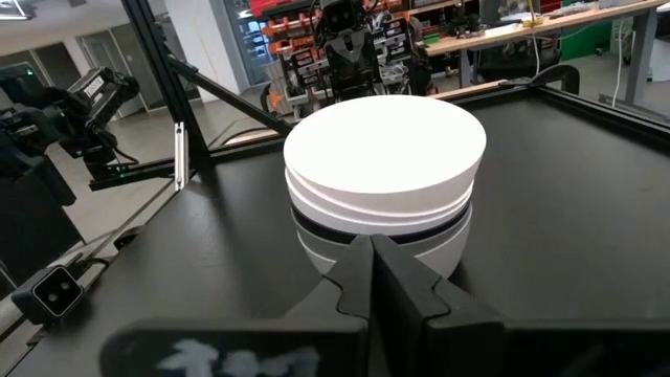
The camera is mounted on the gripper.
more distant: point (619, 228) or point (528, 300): point (619, 228)
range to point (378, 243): 9.8 centimetres
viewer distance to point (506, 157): 47.2 centimetres
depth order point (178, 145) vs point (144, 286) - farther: point (178, 145)
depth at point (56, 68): 431.0 centimetres
